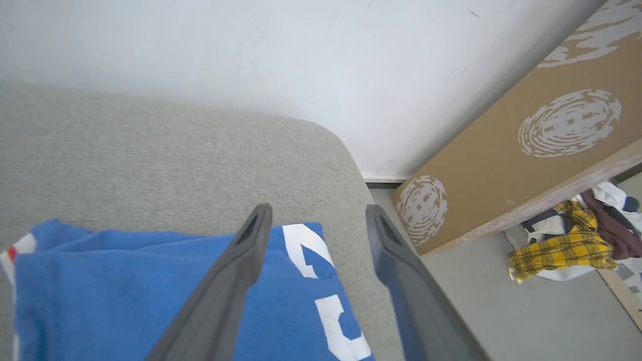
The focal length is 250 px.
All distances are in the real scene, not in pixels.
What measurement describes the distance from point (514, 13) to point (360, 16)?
0.992 ft

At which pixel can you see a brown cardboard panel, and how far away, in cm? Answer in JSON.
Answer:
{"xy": [526, 151], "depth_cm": 54.7}

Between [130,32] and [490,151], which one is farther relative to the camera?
[490,151]

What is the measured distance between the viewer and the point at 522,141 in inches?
21.72

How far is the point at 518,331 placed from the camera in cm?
75.8

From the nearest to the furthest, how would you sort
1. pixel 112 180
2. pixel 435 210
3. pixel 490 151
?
pixel 112 180
pixel 490 151
pixel 435 210

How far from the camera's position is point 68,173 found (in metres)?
0.202

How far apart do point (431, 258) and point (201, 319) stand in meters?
0.860

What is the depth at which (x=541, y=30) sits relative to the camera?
1.561 ft

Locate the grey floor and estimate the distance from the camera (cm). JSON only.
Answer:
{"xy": [501, 311], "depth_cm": 78.2}

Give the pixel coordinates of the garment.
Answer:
[126, 281]

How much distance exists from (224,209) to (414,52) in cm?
44.6

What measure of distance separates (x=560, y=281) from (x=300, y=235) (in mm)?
1257

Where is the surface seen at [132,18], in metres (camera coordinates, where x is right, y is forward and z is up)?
(-0.256, 0.320, 0.246)

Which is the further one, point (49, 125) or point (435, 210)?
point (435, 210)

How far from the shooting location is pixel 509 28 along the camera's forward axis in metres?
0.455

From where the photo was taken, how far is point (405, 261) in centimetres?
7.7

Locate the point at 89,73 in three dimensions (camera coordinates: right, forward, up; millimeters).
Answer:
(-355, 360, 192)

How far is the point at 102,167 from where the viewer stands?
218 mm

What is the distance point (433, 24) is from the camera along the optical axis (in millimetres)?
419
